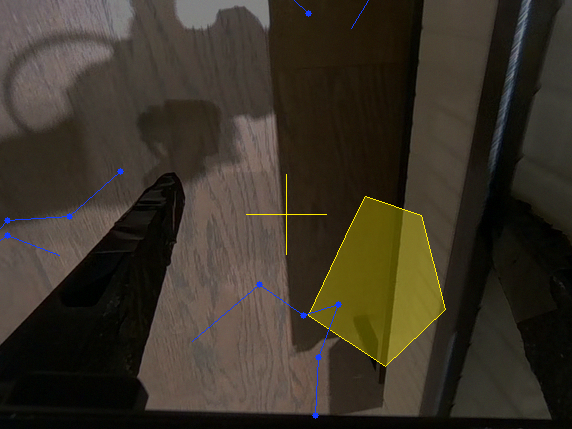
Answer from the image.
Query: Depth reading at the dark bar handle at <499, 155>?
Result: 17.4 cm
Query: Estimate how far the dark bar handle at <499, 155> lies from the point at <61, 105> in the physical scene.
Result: 34.6 cm
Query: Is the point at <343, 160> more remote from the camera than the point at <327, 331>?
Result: nope
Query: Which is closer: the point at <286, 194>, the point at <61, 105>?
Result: the point at <61, 105>
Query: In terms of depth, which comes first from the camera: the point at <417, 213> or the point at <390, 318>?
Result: the point at <417, 213>
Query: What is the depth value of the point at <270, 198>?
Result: 42.0 cm
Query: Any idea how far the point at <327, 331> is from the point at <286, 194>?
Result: 22.7 cm
